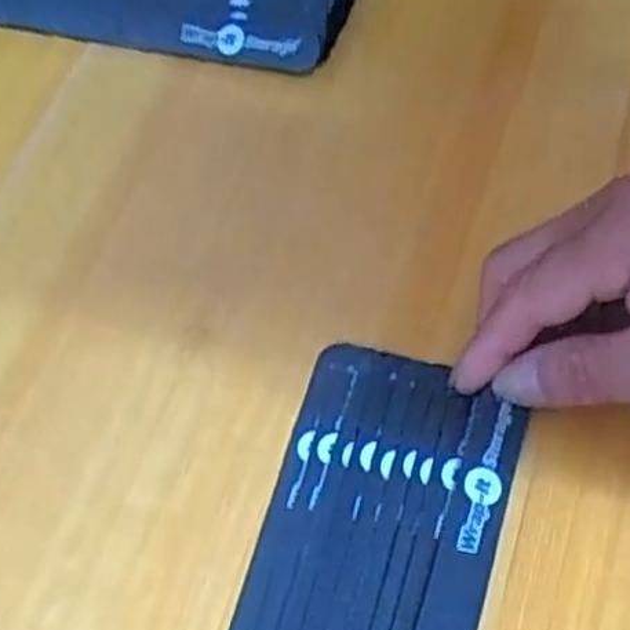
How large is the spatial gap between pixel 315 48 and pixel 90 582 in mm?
246

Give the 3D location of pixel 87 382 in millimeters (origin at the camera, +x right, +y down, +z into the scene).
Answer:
(-91, 28, 354)

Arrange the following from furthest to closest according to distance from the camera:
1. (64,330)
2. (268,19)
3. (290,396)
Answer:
(268,19) > (64,330) > (290,396)

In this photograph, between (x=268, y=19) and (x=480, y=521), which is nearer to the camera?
(x=480, y=521)

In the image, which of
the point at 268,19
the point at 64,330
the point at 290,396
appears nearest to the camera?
the point at 290,396

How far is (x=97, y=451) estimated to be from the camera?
0.34m

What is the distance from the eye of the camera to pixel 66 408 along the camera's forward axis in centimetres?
35.1

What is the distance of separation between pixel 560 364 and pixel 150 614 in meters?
0.17

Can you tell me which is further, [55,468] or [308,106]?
[308,106]

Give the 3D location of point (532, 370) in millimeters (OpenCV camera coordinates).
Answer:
(74, 19, 300)

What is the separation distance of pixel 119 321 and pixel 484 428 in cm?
15.5

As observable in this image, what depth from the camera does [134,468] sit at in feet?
1.08

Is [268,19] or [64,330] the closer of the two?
[64,330]

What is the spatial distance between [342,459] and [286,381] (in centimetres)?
4.5

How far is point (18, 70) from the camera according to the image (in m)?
0.45

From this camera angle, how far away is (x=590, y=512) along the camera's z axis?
11.66 inches

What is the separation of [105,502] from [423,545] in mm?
122

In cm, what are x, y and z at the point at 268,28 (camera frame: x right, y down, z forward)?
(-2.1, -12.5, 41.0)

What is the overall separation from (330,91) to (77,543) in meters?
0.24

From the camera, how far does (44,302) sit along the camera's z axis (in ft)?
1.23

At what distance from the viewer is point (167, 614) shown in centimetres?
30.0

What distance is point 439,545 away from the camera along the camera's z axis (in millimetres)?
289

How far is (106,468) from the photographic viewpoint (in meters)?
0.33
